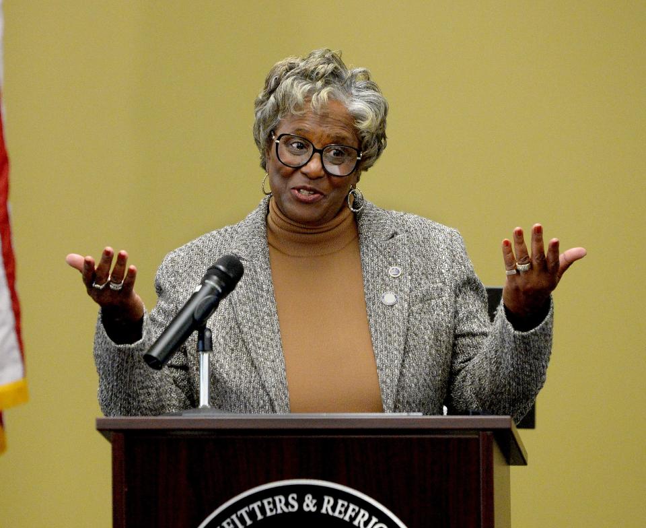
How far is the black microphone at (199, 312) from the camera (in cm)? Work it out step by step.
Edge pixels: (237, 256), (153, 369)
Actual size across the line of sight ≈ 21.2 cm
Size in pixels = sqrt((237 - 153)^2 + (369 - 256)^2) = 141 px
Focal length ≈ 5520 px
Distance = focal length * actual size / size in pixels = 5520 * 21.2 / 141 = 830.0 cm
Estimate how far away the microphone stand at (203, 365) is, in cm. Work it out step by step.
Edge pixels: (202, 326), (213, 414)
Actual size across the line of sight ≈ 13.4 cm
Size in pixels = sqrt((213 - 202)^2 + (414 - 326)^2) = 89 px
Distance = focal length * actual size / size in pixels = 5520 * 13.4 / 89 = 831.1 cm
